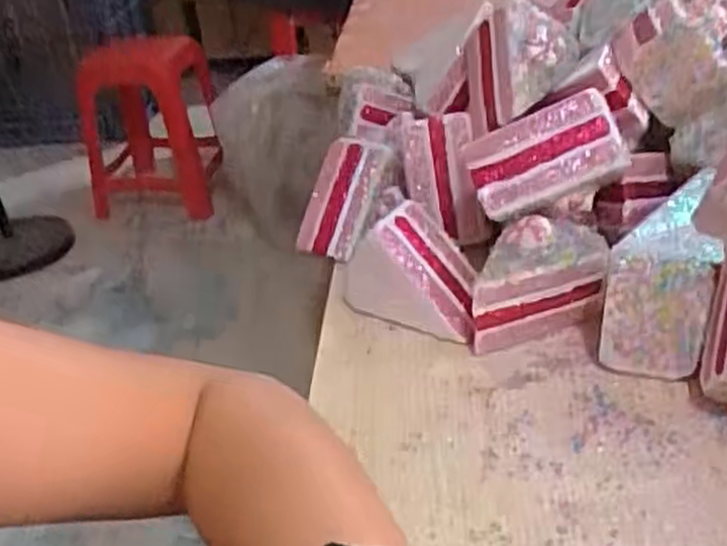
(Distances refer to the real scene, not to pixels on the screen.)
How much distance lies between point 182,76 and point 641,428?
246.2 cm

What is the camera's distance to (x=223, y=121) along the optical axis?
2408 millimetres

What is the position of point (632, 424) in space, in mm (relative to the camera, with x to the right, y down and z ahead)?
(137, 77, 402)

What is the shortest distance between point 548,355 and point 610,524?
12.3cm

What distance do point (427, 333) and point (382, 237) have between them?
0.209 ft

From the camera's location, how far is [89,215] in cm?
257.0

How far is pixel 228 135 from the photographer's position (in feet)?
7.887

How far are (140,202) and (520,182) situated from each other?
7.222 feet

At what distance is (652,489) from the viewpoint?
36.5 centimetres

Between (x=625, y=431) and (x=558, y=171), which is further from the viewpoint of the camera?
(x=558, y=171)

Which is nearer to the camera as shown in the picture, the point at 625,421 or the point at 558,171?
the point at 625,421

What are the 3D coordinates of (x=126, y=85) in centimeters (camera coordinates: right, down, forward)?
(-78.9, -62.8, 276.8)

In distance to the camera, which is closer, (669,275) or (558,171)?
(669,275)

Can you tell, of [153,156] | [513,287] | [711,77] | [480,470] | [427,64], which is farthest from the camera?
[153,156]

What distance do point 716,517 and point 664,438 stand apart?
5.1cm

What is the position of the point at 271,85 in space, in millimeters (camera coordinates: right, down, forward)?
(-243, -500, 2181)

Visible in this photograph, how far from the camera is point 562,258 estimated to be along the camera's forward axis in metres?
0.445

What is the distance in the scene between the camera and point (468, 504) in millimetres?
370

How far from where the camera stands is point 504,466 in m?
0.386

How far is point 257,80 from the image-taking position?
2.229 m

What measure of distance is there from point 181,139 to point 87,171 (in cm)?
30.4

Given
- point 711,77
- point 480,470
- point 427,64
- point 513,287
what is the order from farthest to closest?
point 427,64 → point 711,77 → point 513,287 → point 480,470

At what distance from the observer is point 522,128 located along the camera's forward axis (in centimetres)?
47.1
